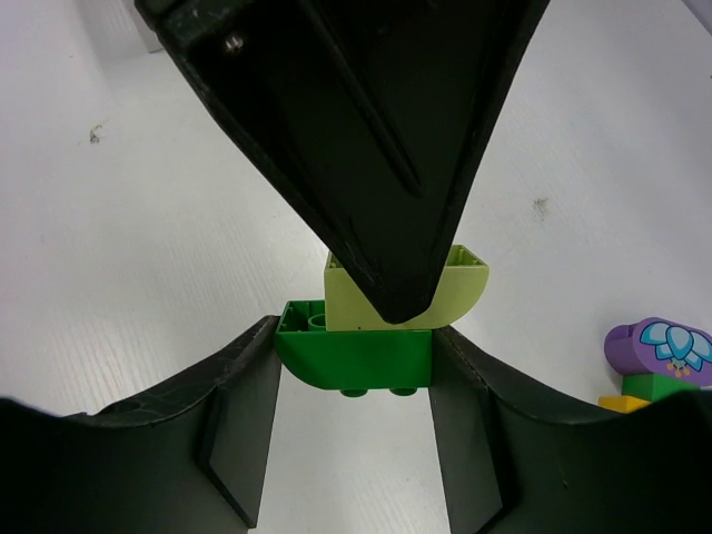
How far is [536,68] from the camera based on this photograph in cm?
39.0

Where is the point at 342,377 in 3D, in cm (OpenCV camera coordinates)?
(-0.3, 3.4, 13.4)

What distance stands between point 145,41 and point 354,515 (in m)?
0.40

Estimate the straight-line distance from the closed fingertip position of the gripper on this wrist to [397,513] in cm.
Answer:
18.6

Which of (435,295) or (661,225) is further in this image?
(661,225)

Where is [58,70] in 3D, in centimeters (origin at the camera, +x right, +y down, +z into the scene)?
(-24.3, -16.1, 35.8)

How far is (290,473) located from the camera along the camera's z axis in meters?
0.28

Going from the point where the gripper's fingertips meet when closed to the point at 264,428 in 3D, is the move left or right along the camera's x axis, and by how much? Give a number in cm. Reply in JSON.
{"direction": "left", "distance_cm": 2.5}

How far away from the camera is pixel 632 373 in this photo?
297mm

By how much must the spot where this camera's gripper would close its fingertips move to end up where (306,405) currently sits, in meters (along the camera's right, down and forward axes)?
(-0.030, 0.072, 0.141)

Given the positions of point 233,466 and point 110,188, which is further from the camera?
point 110,188

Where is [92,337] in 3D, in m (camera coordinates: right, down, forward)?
(-0.176, 0.049, 0.294)

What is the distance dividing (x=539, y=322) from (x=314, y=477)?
19.0 cm

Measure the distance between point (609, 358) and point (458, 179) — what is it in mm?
283

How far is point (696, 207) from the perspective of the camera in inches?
14.04

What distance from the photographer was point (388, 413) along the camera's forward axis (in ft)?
0.96

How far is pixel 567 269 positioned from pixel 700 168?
162 millimetres

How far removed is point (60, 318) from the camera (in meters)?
0.30

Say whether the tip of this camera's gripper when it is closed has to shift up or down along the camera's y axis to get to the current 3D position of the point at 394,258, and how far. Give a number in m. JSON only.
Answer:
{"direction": "up", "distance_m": 0.022}

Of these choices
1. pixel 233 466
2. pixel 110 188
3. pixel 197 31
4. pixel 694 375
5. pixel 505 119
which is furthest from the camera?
pixel 505 119

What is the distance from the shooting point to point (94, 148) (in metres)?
0.34

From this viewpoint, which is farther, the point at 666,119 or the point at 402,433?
the point at 666,119

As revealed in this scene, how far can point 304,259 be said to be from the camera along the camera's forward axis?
1.053 ft

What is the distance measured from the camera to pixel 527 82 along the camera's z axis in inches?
15.15

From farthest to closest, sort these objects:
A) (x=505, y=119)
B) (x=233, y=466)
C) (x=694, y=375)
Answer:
(x=505, y=119) > (x=694, y=375) > (x=233, y=466)

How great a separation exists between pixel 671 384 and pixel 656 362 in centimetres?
1.6

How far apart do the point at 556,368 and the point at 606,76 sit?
27.3cm
